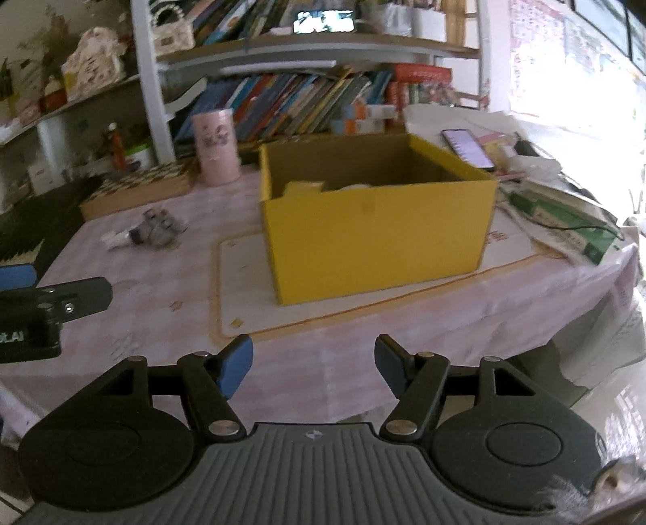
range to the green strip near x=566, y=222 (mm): 363
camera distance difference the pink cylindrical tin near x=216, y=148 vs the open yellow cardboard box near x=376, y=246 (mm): 292
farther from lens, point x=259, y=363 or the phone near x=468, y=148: phone near x=468, y=148
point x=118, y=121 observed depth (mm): 793
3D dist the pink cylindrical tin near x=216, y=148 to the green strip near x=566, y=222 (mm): 678
